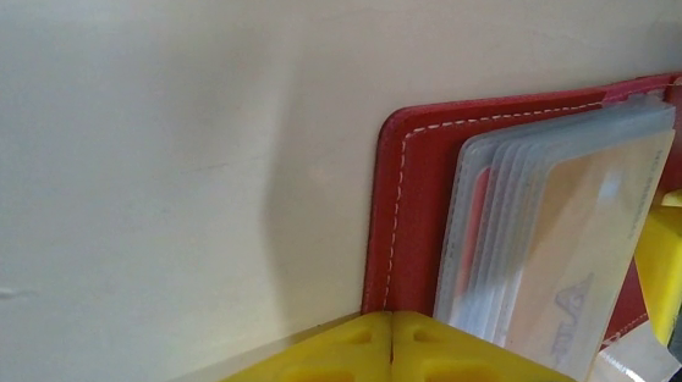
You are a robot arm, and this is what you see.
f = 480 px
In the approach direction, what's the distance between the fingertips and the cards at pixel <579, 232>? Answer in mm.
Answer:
19 mm
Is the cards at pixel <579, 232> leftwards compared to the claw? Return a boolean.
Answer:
false
